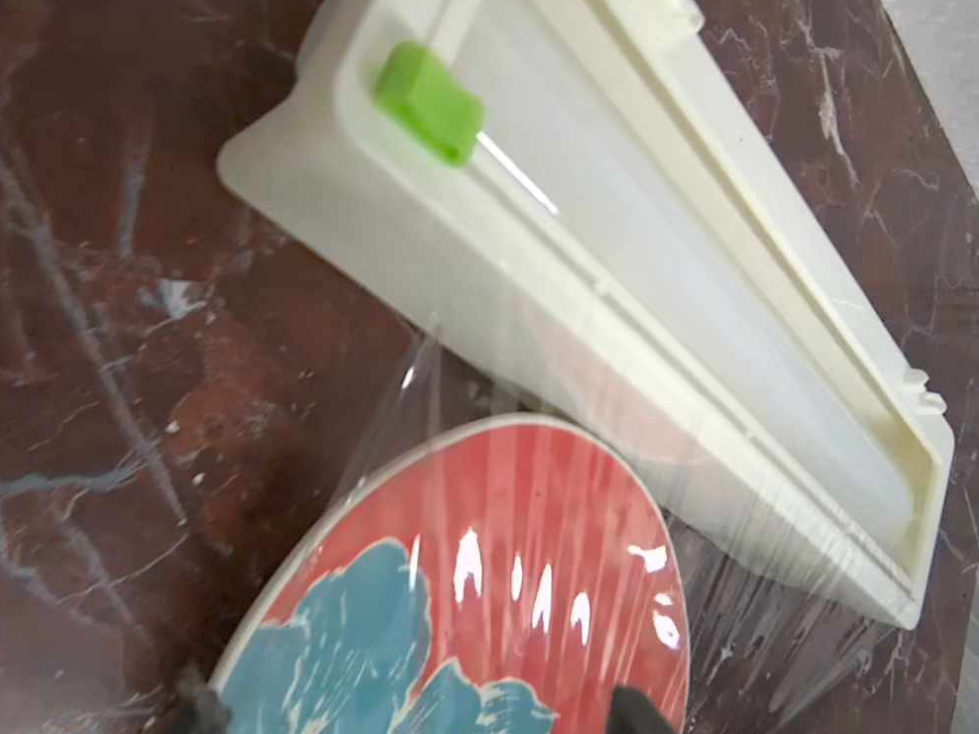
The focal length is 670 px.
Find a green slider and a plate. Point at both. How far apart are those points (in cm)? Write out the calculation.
Green slider: pixel (441, 114), depth ≈ 13.0 cm
Plate: pixel (441, 638), depth ≈ 22.3 cm
Gap across the image ≈ 13.3 cm
Depth gap = 22.3 − 13.0 = 9.3 cm
Straight-line distance = √(gap across the image² + depth gap²) = √(13.3² + 9.3²) = 16.2 cm
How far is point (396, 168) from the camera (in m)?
0.14
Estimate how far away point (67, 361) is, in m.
0.17
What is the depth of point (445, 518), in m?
0.22
